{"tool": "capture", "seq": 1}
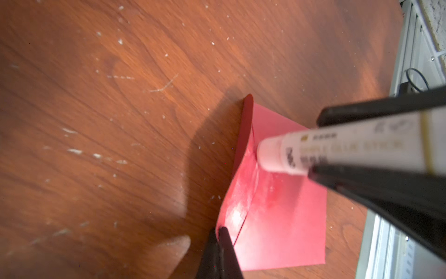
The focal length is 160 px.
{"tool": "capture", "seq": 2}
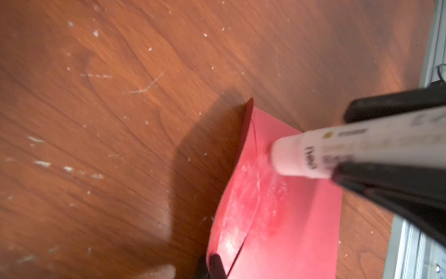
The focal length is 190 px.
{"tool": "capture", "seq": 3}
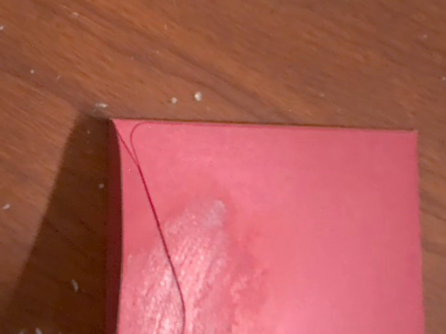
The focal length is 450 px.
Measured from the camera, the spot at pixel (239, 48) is 15.0 cm away.
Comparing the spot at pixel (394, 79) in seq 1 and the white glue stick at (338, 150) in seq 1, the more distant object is the spot at pixel (394, 79) in seq 1.
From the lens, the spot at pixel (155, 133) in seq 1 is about 8.8 cm away.
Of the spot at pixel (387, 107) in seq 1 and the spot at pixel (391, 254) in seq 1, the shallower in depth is the spot at pixel (387, 107) in seq 1.
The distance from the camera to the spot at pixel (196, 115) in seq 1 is 10.0 cm.
